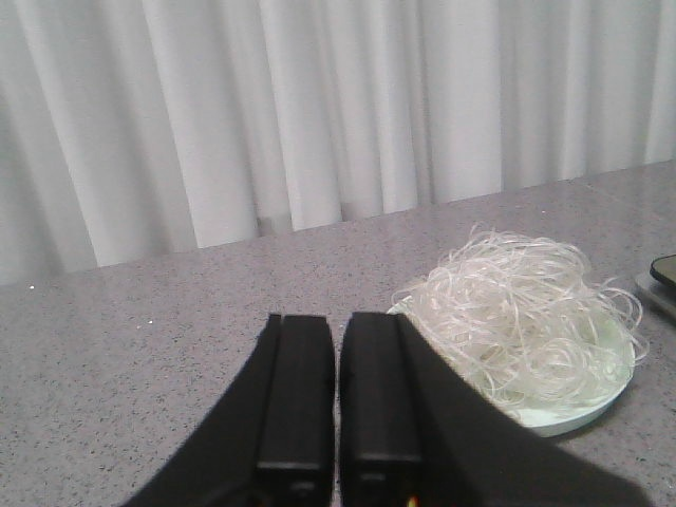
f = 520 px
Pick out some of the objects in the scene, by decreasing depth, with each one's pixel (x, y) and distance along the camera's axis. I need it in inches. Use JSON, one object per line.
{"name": "white curtain", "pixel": [130, 129], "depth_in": 26.1}
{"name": "white noodle pile", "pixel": [517, 316], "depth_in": 13.4}
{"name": "white plate", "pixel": [565, 418], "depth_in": 12.2}
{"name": "black object", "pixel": [414, 433], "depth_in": 3.2}
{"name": "black object", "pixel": [268, 440], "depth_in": 2.9}

